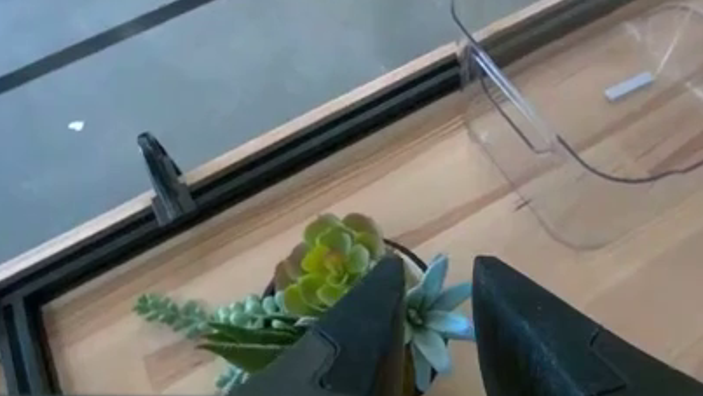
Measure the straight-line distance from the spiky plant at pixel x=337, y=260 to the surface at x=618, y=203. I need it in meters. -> Estimated: 0.205 meters.
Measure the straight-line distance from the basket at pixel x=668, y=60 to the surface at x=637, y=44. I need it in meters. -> Estimated: 0.027 meters.
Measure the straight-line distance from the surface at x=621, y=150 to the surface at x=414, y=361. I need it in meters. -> Estimated: 0.237 meters.
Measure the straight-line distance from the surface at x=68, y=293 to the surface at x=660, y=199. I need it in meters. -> Estimated: 0.404 meters.
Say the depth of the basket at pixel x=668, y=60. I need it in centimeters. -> 42.1 centimeters, roughly.
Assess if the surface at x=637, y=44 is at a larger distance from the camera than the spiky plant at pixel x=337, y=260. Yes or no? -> yes
